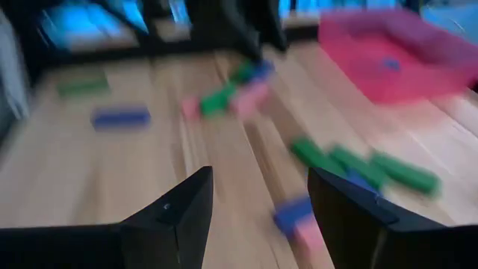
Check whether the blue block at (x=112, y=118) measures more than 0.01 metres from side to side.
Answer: yes
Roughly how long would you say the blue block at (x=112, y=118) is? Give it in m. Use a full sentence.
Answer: The span of the blue block at (x=112, y=118) along its longest direction is 0.079 metres.
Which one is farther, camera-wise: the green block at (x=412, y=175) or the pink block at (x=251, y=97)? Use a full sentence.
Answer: Of the green block at (x=412, y=175) and the pink block at (x=251, y=97), the camera is farther from the pink block.
